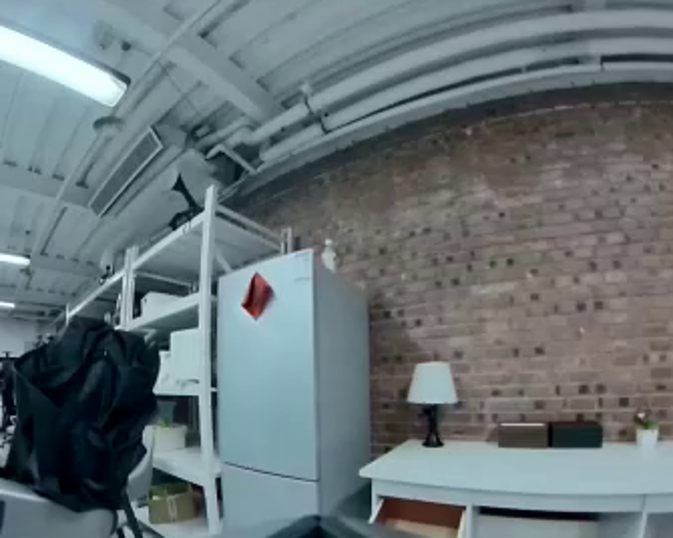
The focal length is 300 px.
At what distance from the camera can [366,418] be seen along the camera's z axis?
4.402 feet

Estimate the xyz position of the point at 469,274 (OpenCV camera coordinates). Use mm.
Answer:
(646, 3, 1454)

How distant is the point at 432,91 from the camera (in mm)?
1682

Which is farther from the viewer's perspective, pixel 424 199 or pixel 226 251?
pixel 226 251

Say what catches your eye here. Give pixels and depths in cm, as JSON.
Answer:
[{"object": "grey fridge", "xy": [292, 376], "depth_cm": 103.4}]

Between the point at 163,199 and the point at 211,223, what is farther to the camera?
the point at 163,199

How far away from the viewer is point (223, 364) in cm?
121.5

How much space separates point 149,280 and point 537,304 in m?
2.427

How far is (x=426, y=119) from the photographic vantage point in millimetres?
1871

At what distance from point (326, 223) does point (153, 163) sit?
143.3 cm

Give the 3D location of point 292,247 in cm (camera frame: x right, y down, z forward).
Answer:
(-28.5, -14.2, 201.1)

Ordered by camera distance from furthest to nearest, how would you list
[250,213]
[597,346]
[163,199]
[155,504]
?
[163,199], [250,213], [155,504], [597,346]

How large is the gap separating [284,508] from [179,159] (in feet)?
7.566

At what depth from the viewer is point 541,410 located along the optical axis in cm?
108.8

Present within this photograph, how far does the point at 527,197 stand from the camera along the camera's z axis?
56.30 inches

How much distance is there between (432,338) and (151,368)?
1415mm

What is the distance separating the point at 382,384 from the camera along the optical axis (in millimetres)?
1473

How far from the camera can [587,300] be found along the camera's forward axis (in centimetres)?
115.3
